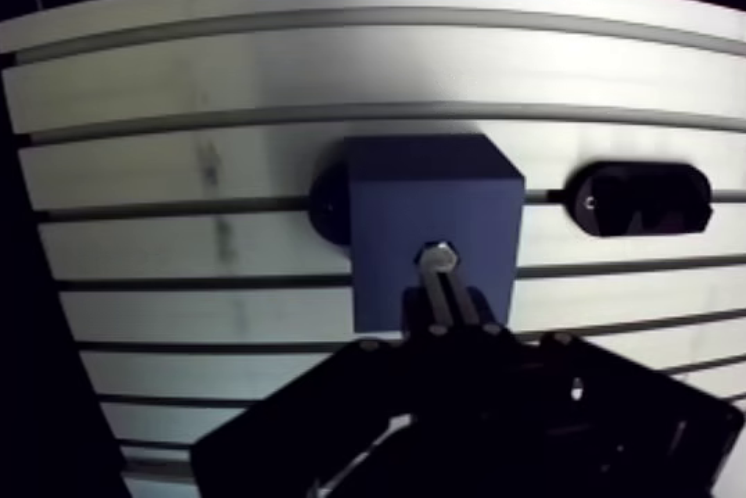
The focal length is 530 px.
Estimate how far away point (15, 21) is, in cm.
24.0
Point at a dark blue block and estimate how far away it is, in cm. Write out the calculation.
Location: (436, 183)
Endpoints: (352, 235), (518, 225)
Size in the image = √((518 − 352)² + (235 − 225)²) = 166 px
Physical size ≈ 7.2 cm
Depth = focal length × physical size ÷ size in the image = 530 × 7.2 ÷ 166 = 23.0 cm
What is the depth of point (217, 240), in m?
0.30
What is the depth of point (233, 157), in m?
0.28
